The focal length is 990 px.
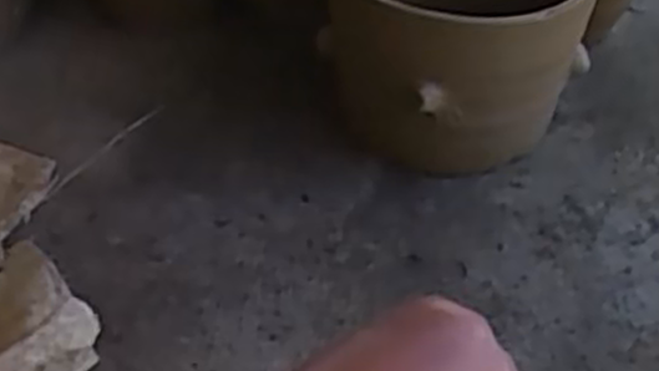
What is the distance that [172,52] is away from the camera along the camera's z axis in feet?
4.621

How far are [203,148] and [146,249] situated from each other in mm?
185

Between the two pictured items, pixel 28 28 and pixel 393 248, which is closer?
pixel 393 248

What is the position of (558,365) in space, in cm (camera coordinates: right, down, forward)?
(22.2, 17.4, 95.2)

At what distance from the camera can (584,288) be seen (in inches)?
40.68

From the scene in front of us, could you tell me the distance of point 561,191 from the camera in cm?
113.9

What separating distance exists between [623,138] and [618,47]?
0.699 ft

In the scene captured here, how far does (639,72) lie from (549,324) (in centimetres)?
49.2

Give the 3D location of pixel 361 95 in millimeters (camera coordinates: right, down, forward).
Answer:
(37, -102, 1118)

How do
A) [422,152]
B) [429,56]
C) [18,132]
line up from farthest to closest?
[18,132] → [422,152] → [429,56]

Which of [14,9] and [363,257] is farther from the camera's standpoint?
[14,9]

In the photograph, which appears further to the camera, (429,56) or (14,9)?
(14,9)

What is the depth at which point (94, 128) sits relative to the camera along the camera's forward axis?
1.249m

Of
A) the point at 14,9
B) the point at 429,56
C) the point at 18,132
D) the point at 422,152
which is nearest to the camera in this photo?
the point at 429,56

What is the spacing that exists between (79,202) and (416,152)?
0.385 metres

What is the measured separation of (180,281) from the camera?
1.048m

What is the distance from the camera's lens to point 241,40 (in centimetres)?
133.2

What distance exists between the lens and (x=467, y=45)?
1.008 metres

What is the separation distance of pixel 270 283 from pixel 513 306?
25.1 centimetres

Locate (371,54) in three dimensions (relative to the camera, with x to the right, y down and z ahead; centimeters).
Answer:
(4.6, -14.3, 107.5)

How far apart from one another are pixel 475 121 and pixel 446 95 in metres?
0.053

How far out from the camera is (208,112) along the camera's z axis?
131.4cm

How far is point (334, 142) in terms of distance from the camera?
117.6cm
